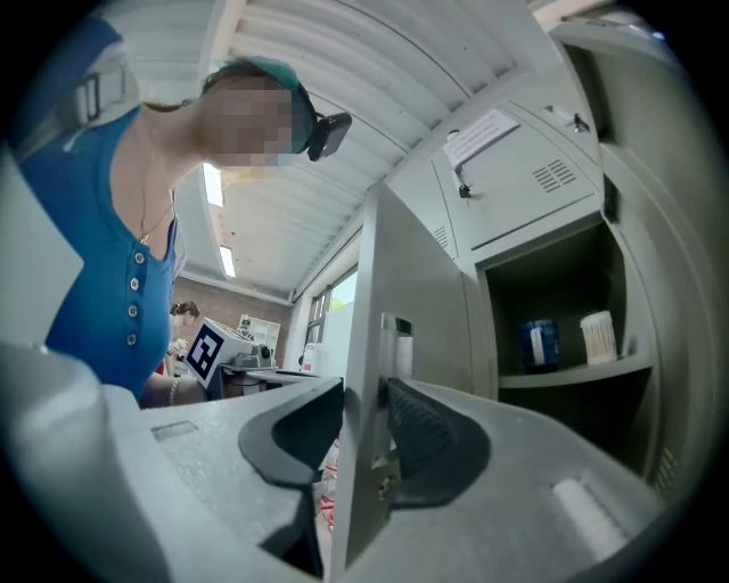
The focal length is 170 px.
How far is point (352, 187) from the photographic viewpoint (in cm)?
177.3

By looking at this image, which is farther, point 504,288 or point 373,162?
point 373,162

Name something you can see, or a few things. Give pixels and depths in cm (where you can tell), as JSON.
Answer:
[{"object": "blue can", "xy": [540, 341]}, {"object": "grey locker door", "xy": [371, 341], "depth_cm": 11.0}]

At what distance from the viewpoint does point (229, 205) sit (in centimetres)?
192.9

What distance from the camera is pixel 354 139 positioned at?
127.7 centimetres

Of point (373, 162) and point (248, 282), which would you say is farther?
point (248, 282)

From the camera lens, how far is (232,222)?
2252 mm

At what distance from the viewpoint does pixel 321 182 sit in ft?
5.659

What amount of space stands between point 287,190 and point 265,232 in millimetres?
1011

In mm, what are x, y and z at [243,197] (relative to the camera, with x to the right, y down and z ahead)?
(-1631, -1245, 1834)

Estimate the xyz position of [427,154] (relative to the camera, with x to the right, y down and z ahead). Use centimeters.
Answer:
(52.6, -117.1, 119.6)

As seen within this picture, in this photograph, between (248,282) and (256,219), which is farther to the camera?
(248,282)

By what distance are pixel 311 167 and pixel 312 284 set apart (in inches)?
94.69

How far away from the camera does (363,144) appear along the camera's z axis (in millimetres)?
1318

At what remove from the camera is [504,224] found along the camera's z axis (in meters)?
0.258

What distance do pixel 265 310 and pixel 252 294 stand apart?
57.5cm

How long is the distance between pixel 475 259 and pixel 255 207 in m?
2.677

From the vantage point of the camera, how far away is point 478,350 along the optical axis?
0.252m
